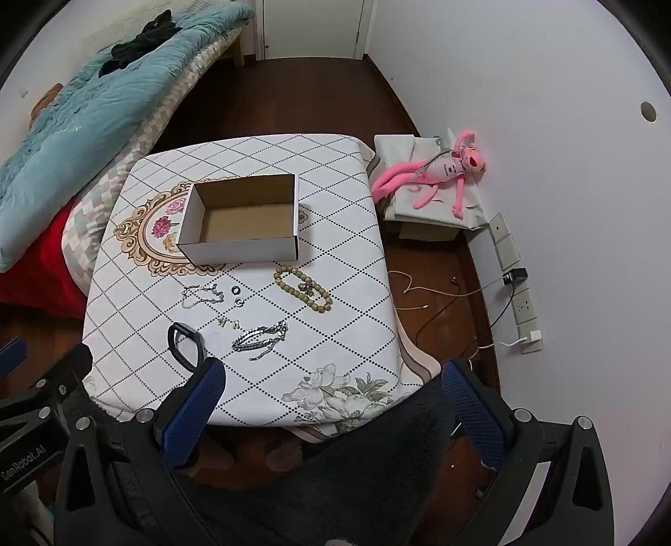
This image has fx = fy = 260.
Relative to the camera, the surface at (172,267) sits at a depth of 15 inches.
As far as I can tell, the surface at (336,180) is 19 inches from the camera.
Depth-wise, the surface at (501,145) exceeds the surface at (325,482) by 13 inches.
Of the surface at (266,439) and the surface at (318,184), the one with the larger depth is the surface at (266,439).
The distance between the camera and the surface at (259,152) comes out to 19 inches.
